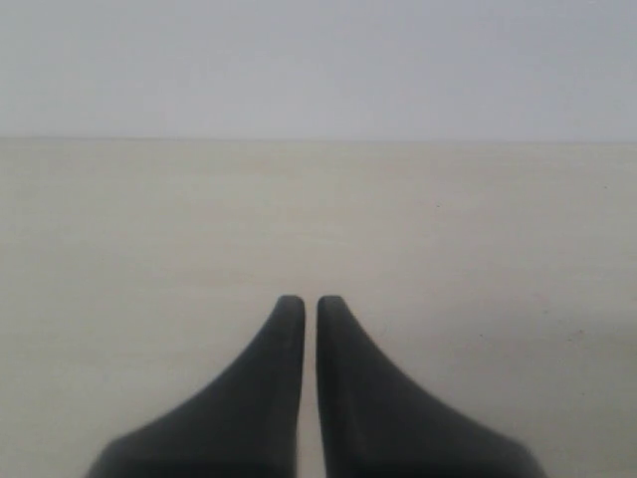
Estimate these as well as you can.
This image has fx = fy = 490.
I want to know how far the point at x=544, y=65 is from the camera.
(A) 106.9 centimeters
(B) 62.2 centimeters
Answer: B
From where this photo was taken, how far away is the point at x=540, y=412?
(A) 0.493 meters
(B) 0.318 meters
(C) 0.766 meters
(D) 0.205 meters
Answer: B
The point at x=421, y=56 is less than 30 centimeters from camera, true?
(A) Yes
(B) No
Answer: B
